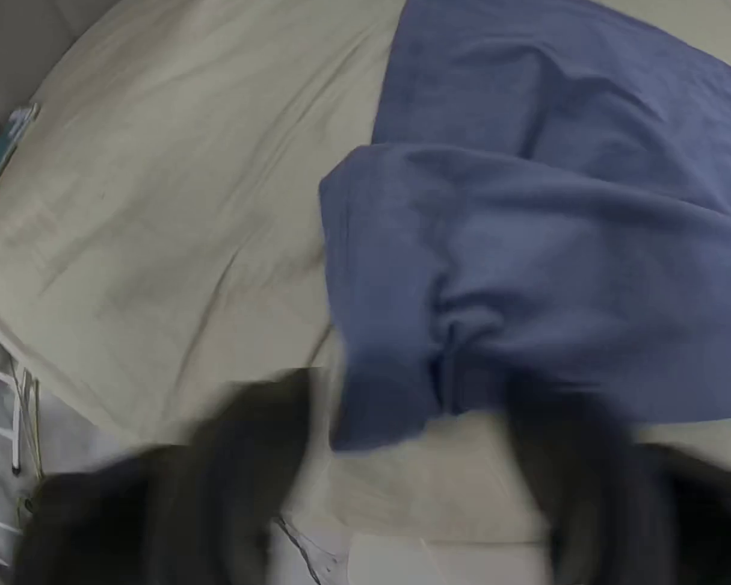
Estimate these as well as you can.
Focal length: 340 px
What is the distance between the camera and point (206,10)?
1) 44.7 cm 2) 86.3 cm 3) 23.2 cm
3
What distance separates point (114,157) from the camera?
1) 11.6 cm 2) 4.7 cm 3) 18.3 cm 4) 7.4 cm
3
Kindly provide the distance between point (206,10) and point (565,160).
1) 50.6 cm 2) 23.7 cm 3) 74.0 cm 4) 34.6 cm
4
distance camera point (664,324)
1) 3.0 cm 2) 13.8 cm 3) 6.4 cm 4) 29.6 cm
2
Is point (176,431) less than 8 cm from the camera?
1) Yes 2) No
2
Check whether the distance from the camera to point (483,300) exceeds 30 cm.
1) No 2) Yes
1
